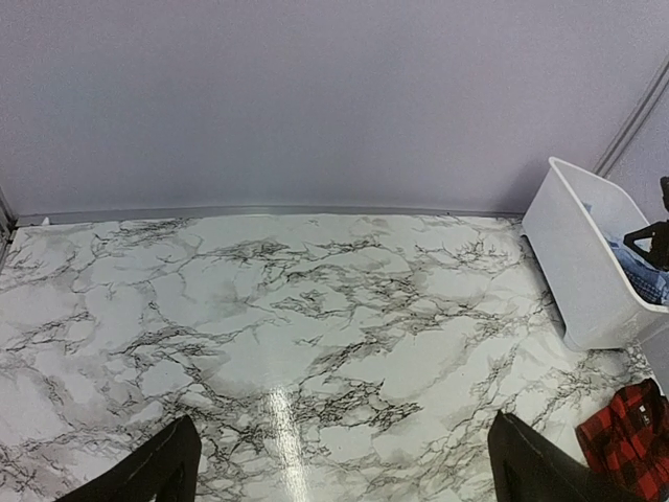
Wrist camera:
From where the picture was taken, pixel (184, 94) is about 37.2 cm away.
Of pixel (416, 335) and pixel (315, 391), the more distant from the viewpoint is pixel (416, 335).
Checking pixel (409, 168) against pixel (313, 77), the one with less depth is pixel (313, 77).
